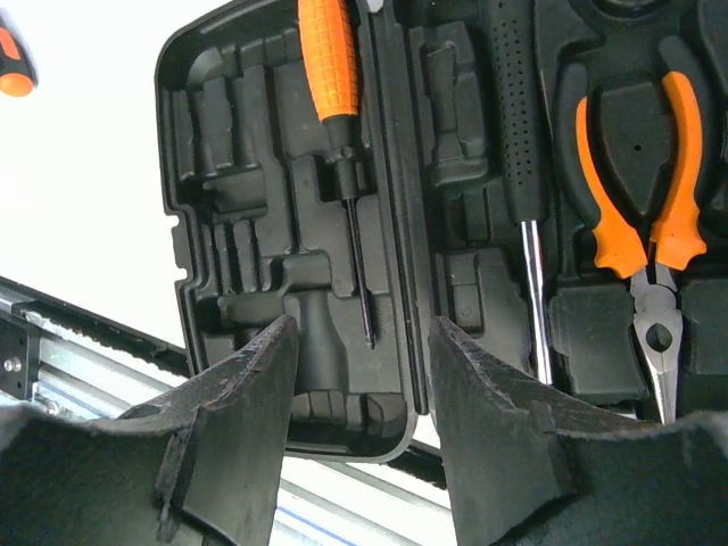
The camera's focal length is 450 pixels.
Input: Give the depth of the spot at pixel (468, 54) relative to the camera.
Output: Its depth is about 209 millimetres.
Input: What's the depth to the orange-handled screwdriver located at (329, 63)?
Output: Roughly 222 millimetres.
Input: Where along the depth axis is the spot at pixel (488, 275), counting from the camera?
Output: Roughly 210 millimetres from the viewpoint.
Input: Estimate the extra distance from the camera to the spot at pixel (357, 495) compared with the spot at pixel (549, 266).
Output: Roughly 67 millimetres.
